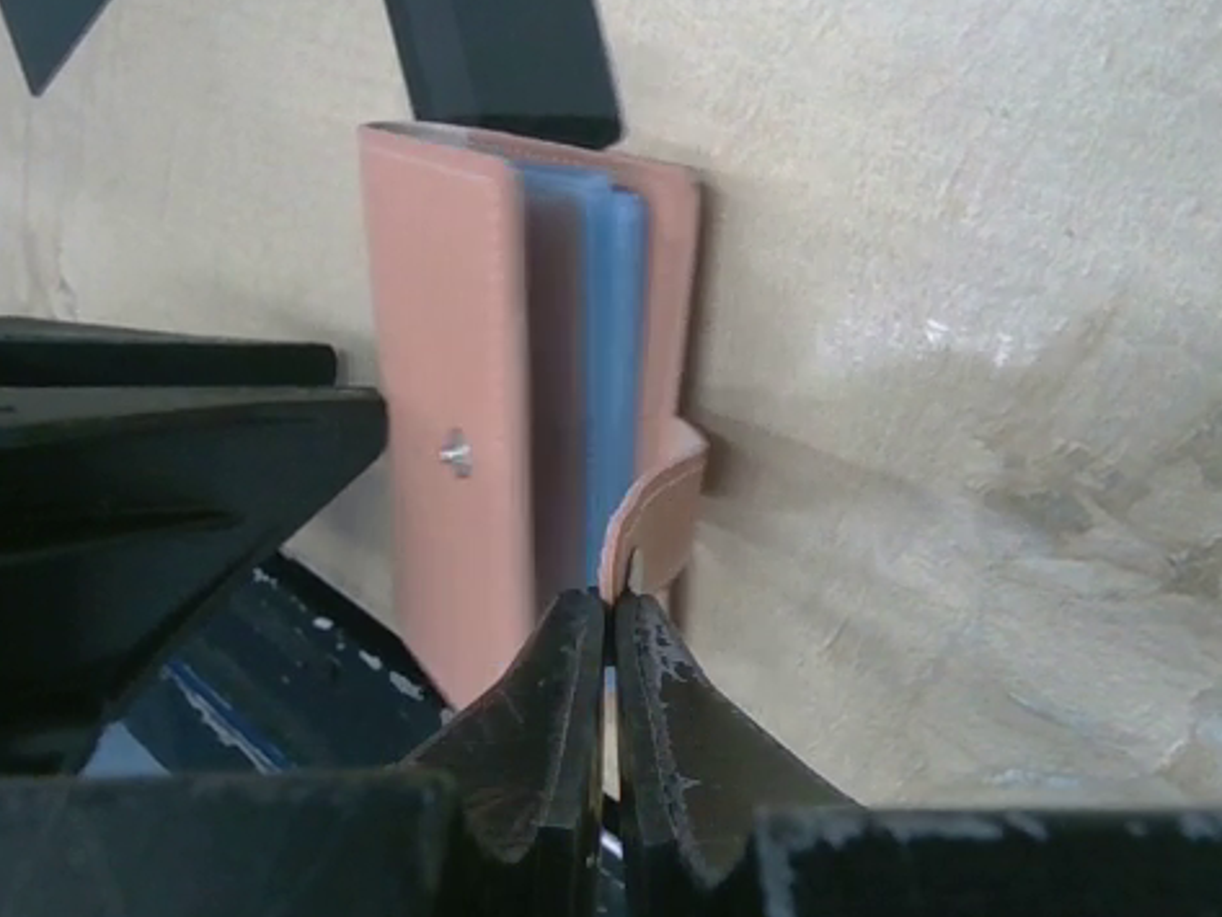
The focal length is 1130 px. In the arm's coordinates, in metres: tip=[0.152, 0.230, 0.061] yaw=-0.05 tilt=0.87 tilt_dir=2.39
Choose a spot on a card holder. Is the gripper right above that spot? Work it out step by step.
Card holder: at (443, 182)
Spot straight below the gripper: (834, 516)
Offset right in the image ≈ -0.054 m
Offset up in the image ≈ 0.053 m
Image right, in the arm's axes = (cos(yaw), sin(yaw)) = (cos(-0.05), sin(-0.05)) = (0.999, -0.050)
Image up, in the arm's axes = (-sin(yaw), cos(yaw)) = (0.050, 0.999)
Move = offset right × image right + offset up × image up = -0.054 × (0.999, -0.050) + 0.053 × (0.050, 0.999) = (-0.051, 0.056) m
Goal = tip + move = (0.152, 0.230) + (-0.051, 0.056) = (0.101, 0.286) m
Distance to move = √((-0.051)² + 0.056²) = 0.076 m
Lined up (within 0.02 m)? 0.076 ≥ 0.02, so no
